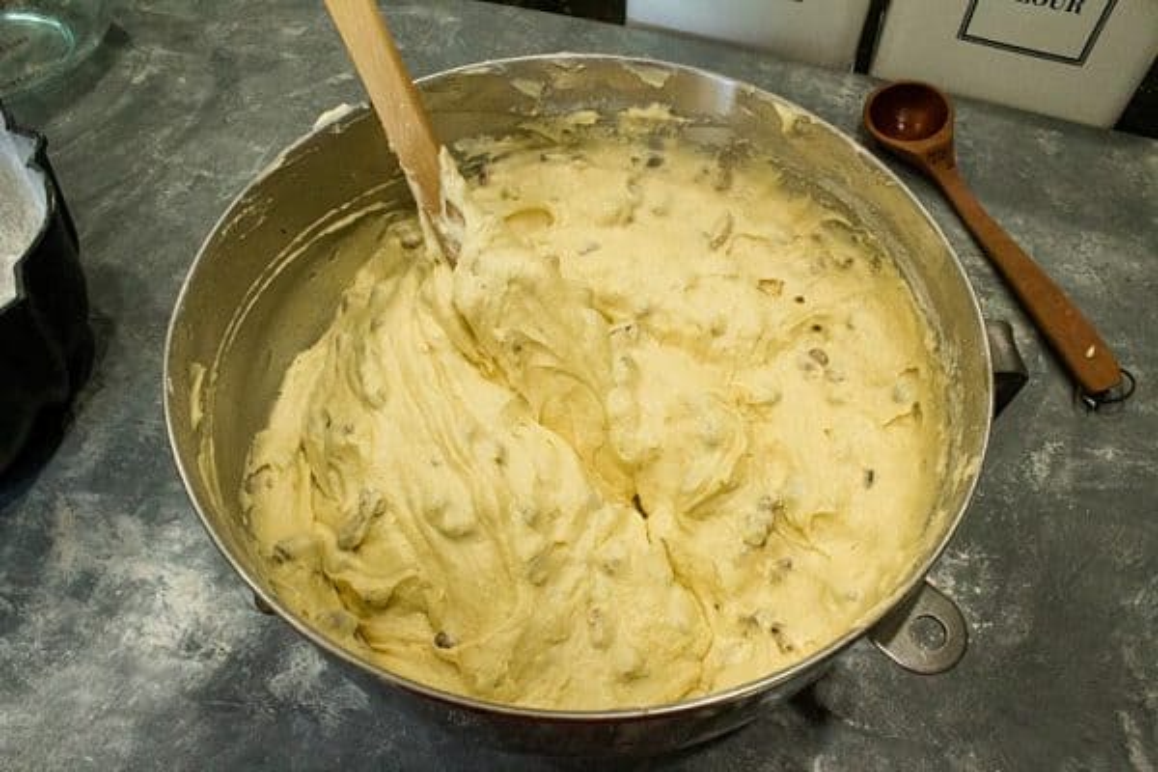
Is the wooden spoon handle near (1035, 292) more than 30mm in width?
[A] No
[B] Yes
Answer: A
What is the depth value of the bowl rim near (597, 713)?
[A] 397mm
[B] 640mm
Answer: A
What distance is the stainless steel mixing bowl near (309, 275) from the camera at?
[A] 176mm
[B] 992mm
[C] 313mm
[D] 558mm
Answer: D
Depth-wise, the wooden spoon handle near (1035, 292) or the bowl handle near (923, 632): which comes first?
[A] the wooden spoon handle
[B] the bowl handle
Answer: B
Can you tell whether the bowl handle near (923, 632) is broader than 50mm?
[A] Yes
[B] No
Answer: B
How far is the wooden spoon handle near (1035, 292) from the bowl handle near (923, 632)?
[A] 711mm
[B] 340mm
[C] 163mm
[D] 1486mm
Answer: C
